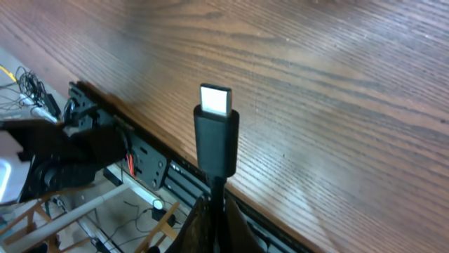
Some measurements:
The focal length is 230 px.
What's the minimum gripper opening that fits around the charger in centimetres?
1.5 cm.
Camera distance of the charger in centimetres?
8.0 cm.
